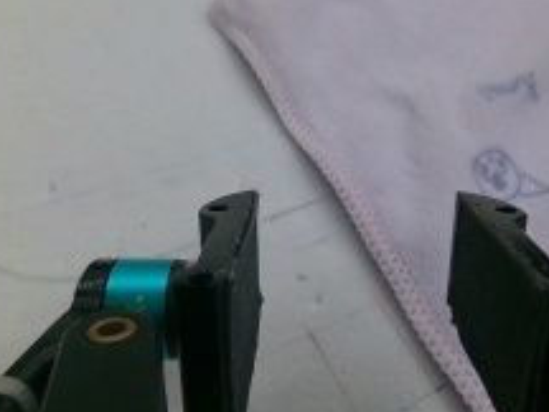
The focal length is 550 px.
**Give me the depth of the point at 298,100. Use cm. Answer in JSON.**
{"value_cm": 16.9}

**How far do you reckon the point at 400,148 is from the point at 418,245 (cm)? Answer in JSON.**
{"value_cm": 3.9}

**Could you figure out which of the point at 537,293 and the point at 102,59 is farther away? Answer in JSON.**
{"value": "point at 102,59"}

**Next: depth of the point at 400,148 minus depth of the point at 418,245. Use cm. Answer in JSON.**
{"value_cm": 2.8}

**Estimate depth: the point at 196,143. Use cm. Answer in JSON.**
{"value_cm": 15.5}

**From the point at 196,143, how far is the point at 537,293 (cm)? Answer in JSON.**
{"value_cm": 10.5}

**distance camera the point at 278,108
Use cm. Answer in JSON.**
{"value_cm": 16.6}

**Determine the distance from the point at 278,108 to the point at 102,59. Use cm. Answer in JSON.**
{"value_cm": 5.5}

